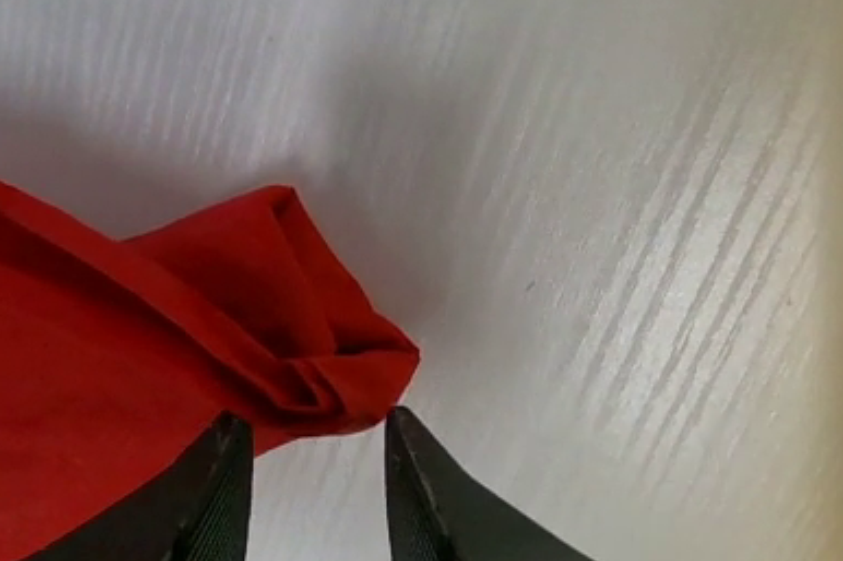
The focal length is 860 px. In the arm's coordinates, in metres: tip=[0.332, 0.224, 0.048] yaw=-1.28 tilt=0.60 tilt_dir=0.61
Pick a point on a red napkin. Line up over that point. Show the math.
Red napkin: at (60, 356)
Where the gripper would land: (325, 403)
Gap right in the image ≈ -0.059 m
Gap up in the image ≈ 0.001 m
Image right, in the arm's axes = (cos(yaw), sin(yaw)) = (cos(-1.28), sin(-1.28)) = (0.287, -0.958)
Image up, in the arm's axes = (-sin(yaw), cos(yaw)) = (0.958, 0.287)
Move = gap right × image right + gap up × image up = -0.059 × (0.287, -0.958) + 0.001 × (0.958, 0.287) = (-0.016, 0.057) m
Goal = tip + move = (0.332, 0.224) + (-0.016, 0.057) = (0.316, 0.281) m
Distance to move = √((-0.016)² + 0.057²) = 0.059 m
Already lined up (within 0.02 m)? 0.059 ≥ 0.02, so no
